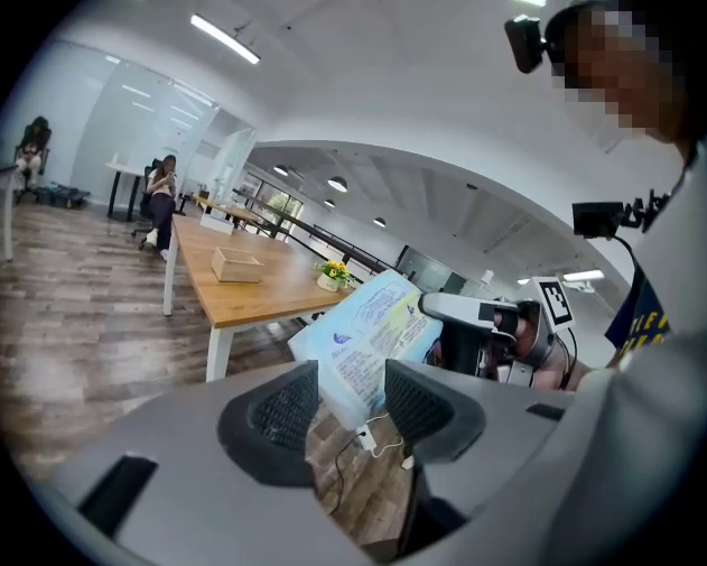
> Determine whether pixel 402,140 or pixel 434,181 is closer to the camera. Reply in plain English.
That's pixel 402,140.
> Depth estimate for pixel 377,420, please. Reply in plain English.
Depth: 111 cm.
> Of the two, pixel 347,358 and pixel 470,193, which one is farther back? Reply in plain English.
I think pixel 470,193.
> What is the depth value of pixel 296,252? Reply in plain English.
Depth: 138 cm.
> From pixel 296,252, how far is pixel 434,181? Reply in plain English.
Looks like 434 cm.
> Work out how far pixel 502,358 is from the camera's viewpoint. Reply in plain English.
Roughly 15 cm from the viewpoint.
